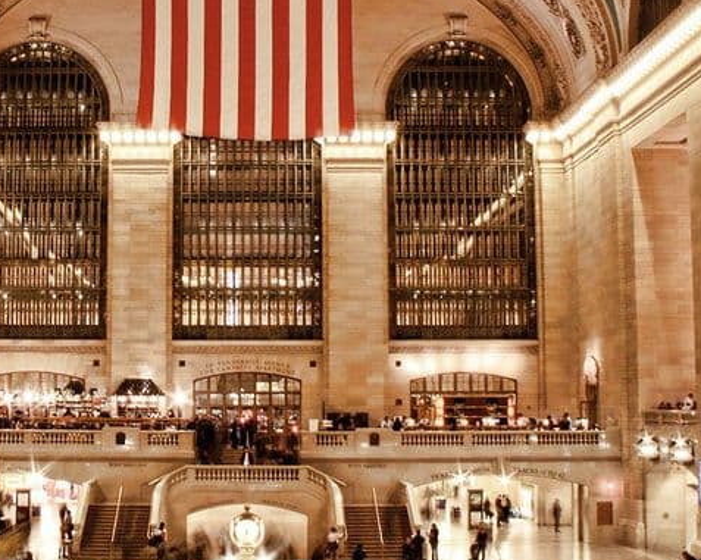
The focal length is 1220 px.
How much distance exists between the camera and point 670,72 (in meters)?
29.1

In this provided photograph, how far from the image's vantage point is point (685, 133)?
1203 inches

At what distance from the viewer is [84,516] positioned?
27966 mm

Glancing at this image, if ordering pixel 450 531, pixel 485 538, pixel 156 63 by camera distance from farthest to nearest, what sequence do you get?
pixel 450 531 > pixel 485 538 > pixel 156 63

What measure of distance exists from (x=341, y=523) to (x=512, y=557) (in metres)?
4.14

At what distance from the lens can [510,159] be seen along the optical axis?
3899 cm

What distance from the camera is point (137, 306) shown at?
122 feet

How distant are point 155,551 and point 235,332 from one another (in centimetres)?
1294

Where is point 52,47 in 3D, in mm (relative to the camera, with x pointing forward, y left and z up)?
(37955, 9414, 7344)

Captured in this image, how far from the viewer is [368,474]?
3088 centimetres

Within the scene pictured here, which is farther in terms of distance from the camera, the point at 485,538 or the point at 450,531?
the point at 450,531

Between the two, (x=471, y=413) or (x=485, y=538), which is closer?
(x=485, y=538)

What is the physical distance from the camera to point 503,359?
1510 inches

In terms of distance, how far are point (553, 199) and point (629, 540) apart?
1163cm

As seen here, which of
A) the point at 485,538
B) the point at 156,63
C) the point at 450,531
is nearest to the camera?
the point at 156,63

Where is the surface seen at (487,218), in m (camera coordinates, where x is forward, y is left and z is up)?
(38.97, -4.28, 1.94)

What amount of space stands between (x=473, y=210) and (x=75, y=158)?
1268cm

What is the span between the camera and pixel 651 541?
30619mm

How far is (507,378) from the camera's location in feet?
126

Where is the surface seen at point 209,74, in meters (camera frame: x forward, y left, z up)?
(17.49, 2.03, 2.97)

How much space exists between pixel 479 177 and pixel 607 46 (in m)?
7.11

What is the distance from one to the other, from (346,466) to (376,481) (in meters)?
0.86

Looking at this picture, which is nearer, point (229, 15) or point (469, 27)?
point (229, 15)
